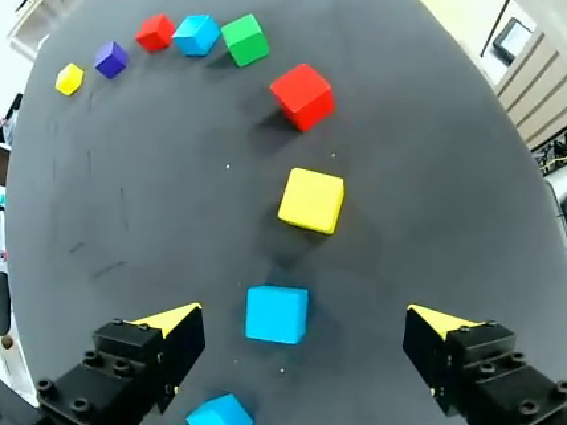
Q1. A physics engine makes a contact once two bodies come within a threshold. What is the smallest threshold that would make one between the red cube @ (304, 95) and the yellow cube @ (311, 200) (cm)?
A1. about 3 cm

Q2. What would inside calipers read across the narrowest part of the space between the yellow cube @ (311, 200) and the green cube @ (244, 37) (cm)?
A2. about 12 cm

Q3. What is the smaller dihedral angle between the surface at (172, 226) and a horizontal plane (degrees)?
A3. about 0°

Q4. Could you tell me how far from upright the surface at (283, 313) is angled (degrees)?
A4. about 88°

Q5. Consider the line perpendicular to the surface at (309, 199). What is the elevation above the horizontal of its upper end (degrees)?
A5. about 90°

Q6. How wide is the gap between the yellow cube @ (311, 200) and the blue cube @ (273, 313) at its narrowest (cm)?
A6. about 3 cm

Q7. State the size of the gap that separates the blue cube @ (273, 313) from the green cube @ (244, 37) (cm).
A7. about 18 cm

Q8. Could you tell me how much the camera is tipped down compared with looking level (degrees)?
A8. about 73°

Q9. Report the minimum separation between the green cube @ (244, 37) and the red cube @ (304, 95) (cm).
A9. about 5 cm

